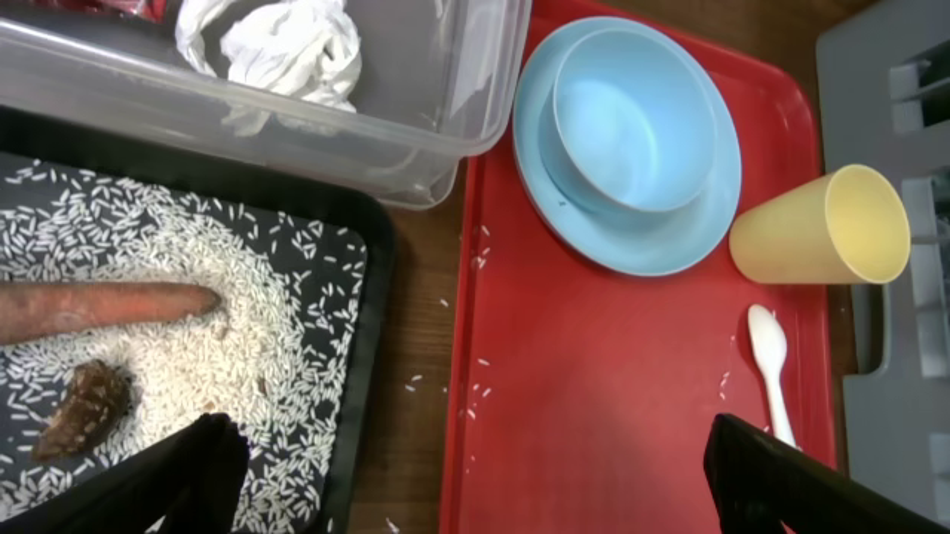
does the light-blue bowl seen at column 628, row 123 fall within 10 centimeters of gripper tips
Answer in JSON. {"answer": false}
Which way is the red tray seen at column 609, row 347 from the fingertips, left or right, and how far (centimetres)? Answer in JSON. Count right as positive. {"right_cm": 8.9}
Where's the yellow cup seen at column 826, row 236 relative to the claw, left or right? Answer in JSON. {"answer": "right"}
